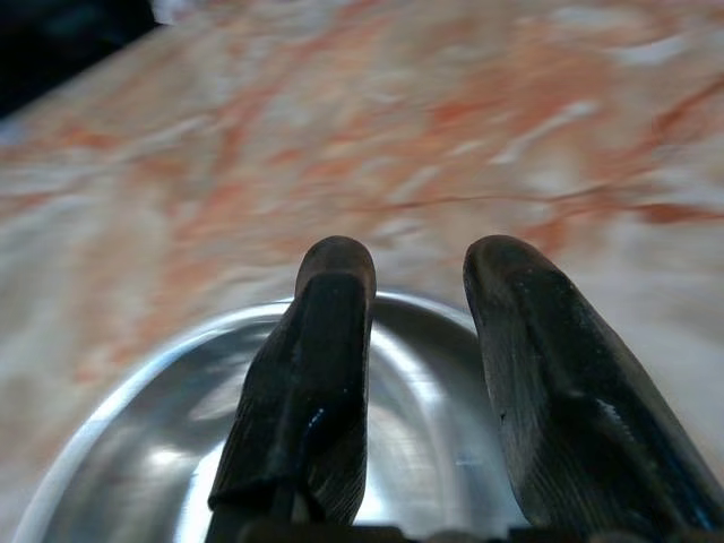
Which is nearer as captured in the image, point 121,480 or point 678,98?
point 121,480

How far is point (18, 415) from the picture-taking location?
0.869ft

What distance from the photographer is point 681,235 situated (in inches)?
8.14

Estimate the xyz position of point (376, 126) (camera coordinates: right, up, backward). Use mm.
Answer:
(9, 106, -339)

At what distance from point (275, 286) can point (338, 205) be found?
68 millimetres

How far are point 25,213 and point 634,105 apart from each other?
0.514m

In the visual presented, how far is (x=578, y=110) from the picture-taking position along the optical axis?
28.3 centimetres

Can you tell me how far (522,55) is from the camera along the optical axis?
34.1 cm

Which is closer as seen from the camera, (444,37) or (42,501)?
(42,501)

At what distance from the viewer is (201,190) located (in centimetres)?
35.6

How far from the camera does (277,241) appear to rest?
0.288 m

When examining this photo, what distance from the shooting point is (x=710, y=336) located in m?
0.175

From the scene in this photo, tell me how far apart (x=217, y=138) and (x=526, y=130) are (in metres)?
0.264

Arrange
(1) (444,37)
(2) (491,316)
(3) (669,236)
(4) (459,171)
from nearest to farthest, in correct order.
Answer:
1. (2) (491,316)
2. (3) (669,236)
3. (4) (459,171)
4. (1) (444,37)

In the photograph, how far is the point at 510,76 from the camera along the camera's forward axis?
1.075 feet

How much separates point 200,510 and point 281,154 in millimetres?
260

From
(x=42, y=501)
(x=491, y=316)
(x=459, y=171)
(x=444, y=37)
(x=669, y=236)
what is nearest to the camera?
(x=491, y=316)

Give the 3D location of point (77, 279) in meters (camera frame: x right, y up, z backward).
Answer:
(-0.213, -0.010, -0.333)

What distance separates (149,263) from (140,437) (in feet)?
0.574

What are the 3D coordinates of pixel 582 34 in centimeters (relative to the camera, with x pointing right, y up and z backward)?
(16.3, 17.5, -33.7)

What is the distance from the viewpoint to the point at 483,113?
30.9 centimetres

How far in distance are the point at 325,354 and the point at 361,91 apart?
0.357m
